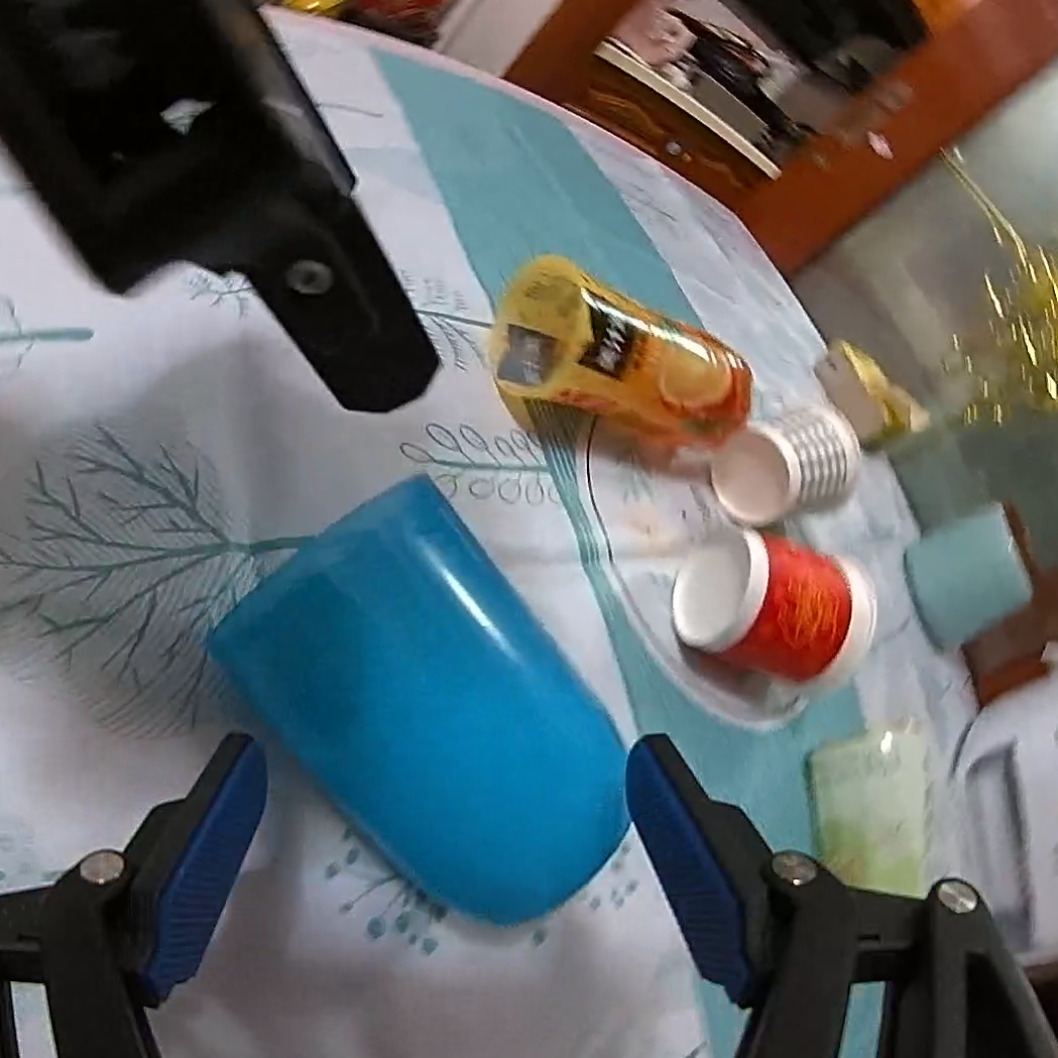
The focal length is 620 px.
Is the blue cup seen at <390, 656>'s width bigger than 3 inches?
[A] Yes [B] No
B
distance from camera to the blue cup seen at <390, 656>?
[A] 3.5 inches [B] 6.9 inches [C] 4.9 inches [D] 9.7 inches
C
